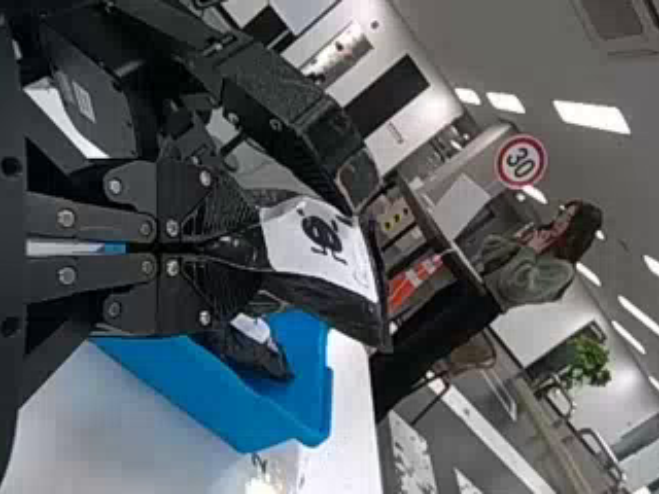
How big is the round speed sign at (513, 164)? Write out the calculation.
Physical size ~ 42.9 cm
Edges: (496, 173), (544, 149)
Size in the image = sqrt((544 - 496)**2 + (173 - 149)**2) = 54 px
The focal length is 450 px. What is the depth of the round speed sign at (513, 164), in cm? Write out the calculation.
Depth = focal length * physical size / size in the image = 450 * 42.9 / 54 = 357.5 cm
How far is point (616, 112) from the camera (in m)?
3.677
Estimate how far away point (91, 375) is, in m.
0.323
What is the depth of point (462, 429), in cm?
371.0
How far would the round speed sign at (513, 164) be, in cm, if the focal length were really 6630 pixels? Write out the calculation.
Depth = focal length * physical size / size in the image = 6630 * 42.9 / 54 = 5267.2 cm
